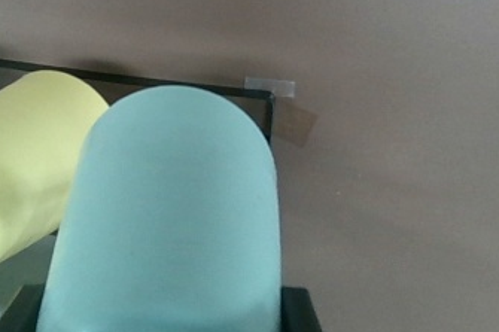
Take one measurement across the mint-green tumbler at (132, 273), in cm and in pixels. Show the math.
True size ≈ 5.4 cm
Endpoints: (49, 273), (279, 273)
Apparent size = 279 − 49 = 230 px
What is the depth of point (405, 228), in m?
0.362
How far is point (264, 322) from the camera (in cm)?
12.2
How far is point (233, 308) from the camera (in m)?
0.118
